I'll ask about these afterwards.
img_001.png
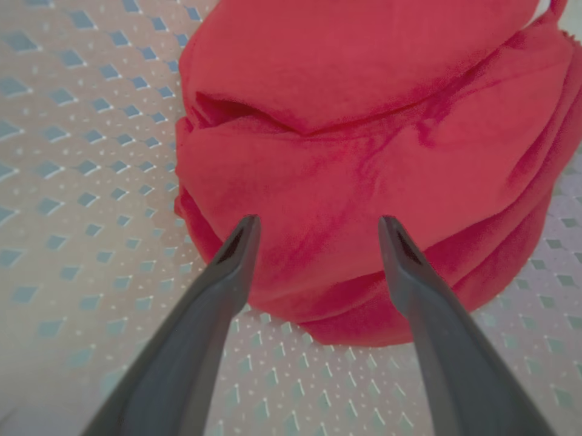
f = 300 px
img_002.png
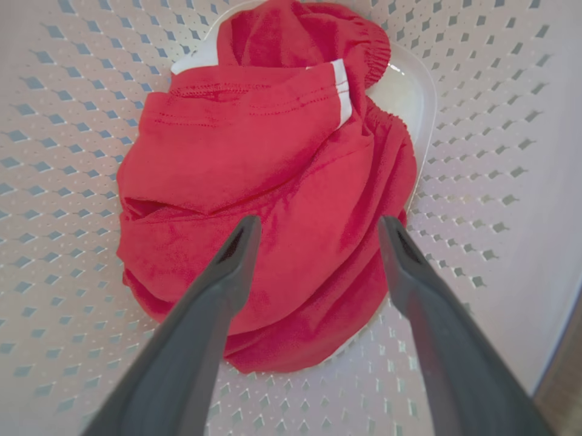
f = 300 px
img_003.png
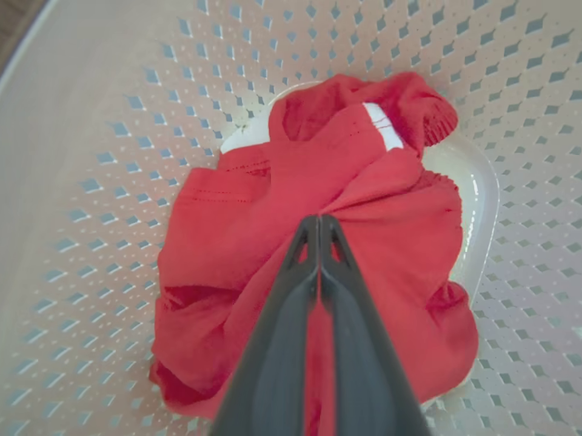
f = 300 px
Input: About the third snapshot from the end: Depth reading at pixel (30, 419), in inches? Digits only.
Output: 3.7
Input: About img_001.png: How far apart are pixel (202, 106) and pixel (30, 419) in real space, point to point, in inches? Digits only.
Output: 5.6
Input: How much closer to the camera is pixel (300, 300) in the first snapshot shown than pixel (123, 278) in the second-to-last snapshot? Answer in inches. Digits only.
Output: 1.2
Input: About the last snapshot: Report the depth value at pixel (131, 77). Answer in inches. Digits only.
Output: 4.5
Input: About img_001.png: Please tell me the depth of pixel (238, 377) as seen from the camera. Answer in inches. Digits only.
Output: 5.8
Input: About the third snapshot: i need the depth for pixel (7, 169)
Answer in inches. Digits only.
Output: 3.6
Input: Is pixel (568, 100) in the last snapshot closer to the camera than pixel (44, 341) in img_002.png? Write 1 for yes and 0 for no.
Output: 1
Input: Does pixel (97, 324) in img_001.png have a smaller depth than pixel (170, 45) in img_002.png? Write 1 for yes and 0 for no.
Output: 1
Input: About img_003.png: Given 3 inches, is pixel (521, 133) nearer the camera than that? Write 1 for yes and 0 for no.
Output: 0
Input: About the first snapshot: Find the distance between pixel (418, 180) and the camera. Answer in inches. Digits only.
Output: 6.0
